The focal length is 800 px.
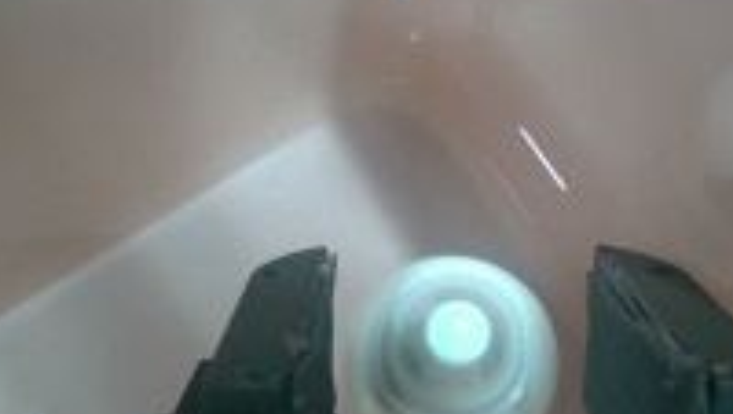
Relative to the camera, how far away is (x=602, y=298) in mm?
95

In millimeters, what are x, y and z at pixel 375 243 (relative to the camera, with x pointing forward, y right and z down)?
(164, 2, 8)

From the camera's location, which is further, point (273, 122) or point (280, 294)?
point (273, 122)

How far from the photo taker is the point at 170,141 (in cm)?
15.9

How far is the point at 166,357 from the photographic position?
0.160m

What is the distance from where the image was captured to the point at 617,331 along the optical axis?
0.090 m

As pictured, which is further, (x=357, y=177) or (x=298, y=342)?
(x=357, y=177)

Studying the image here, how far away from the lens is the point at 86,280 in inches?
6.50

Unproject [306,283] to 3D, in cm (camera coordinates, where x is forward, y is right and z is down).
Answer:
(9.5, -0.7, 0.9)

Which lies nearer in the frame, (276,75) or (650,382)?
(650,382)

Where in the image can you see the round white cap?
(452, 360)

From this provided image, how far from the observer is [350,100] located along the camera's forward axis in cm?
17.5

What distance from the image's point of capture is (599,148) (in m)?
0.169

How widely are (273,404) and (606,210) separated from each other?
0.111 meters

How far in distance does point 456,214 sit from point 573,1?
2.22 inches

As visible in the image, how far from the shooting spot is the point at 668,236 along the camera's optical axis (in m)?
0.163

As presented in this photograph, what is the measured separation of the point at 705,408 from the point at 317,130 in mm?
115

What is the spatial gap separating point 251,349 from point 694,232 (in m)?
0.115
